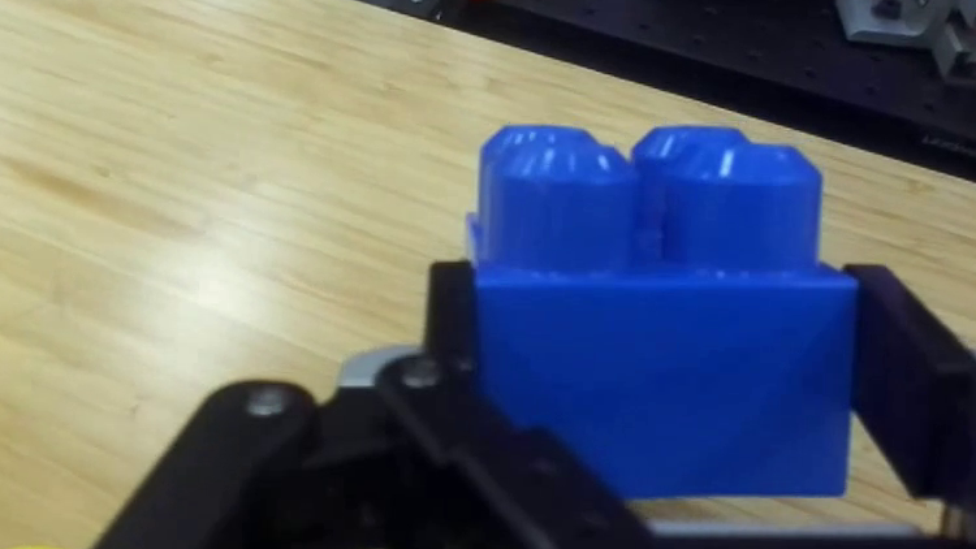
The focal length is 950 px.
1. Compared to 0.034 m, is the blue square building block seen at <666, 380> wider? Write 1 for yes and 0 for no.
1
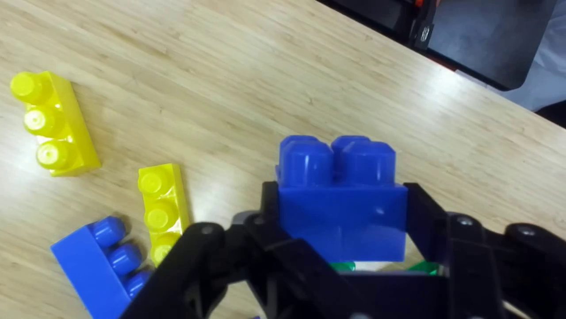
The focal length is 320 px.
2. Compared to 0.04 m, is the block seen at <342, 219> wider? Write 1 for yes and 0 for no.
1
